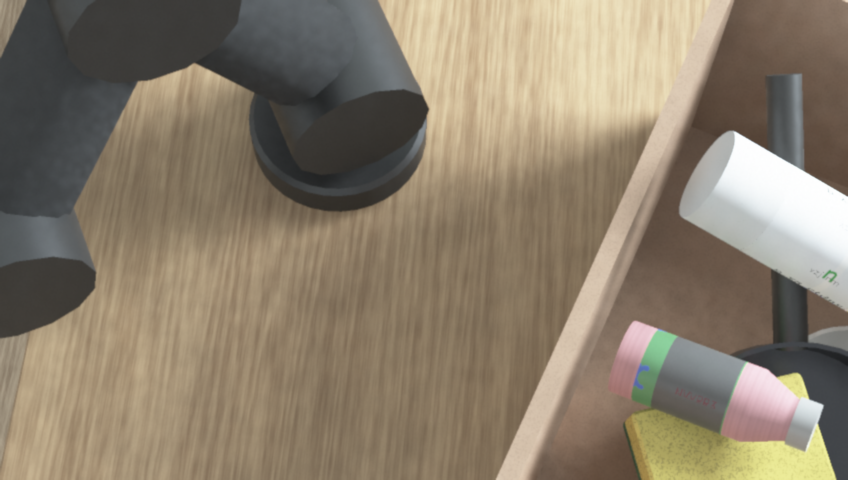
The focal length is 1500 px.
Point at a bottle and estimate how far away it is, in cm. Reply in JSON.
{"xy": [710, 389], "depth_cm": 88.0}
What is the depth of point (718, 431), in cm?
89.1
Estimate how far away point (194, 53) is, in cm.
89.2
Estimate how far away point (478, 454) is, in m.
1.066
